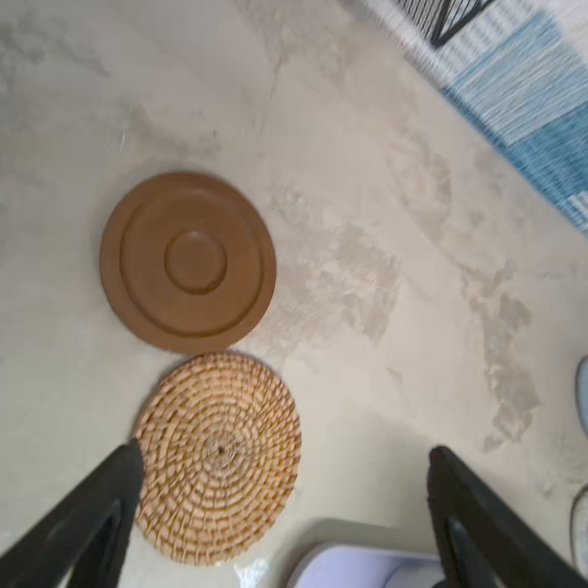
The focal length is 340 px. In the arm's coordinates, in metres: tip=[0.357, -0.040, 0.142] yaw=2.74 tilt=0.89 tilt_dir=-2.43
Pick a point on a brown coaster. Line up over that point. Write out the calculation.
Brown coaster: at (189, 261)
Going straight down, the gripper lands at: (175, 425)
Gap right in the picture ≈ -0.001 m
Gap up in the picture ≈ 0.092 m
Picture right, in the arm's axes = (cos(yaw), sin(yaw)) = (cos(2.74), sin(2.74)) = (-0.920, 0.391)
Picture up, in the arm's axes = (-sin(yaw), cos(yaw)) = (-0.391, -0.920)
Move = gap right × picture right + gap up × picture up = -0.001 × (-0.920, 0.391) + 0.092 × (-0.391, -0.920) = (-0.035, -0.085) m
Target = tip + move = (0.357, -0.040) + (-0.035, -0.085) = (0.322, -0.125) m
Length of the move = √((-0.035)² + (-0.085)²) = 0.092 m
Lined up before the move (within 0.02 m)? 0.092 ≥ 0.02, so no
